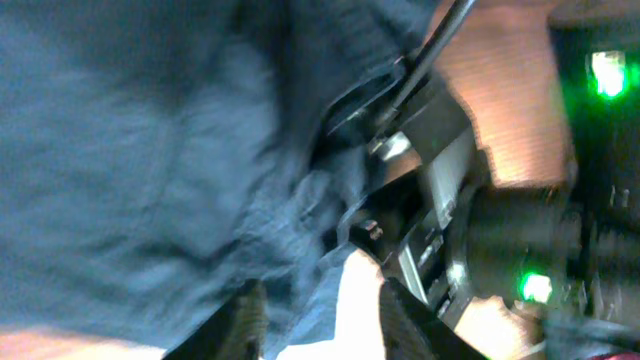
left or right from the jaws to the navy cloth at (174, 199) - left
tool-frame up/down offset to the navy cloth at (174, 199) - 3.4 cm down
